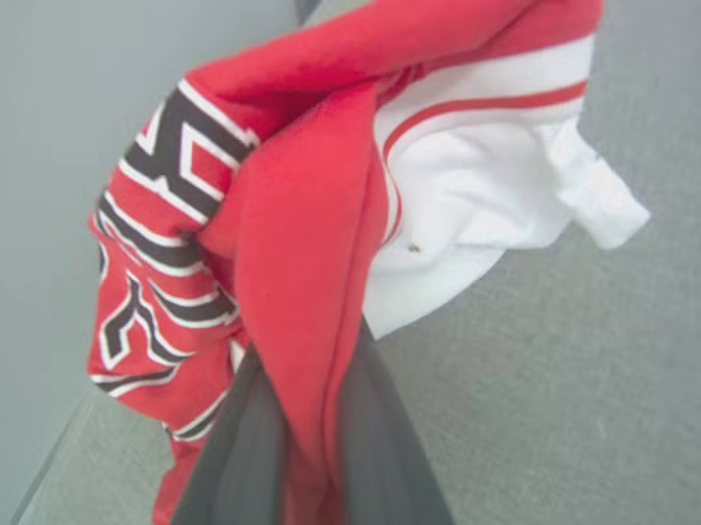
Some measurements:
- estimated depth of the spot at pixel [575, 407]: 15.9 centimetres.
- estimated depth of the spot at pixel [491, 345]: 16.9 centimetres.
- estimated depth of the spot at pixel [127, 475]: 17.8 centimetres.
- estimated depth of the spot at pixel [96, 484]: 18.2 centimetres.
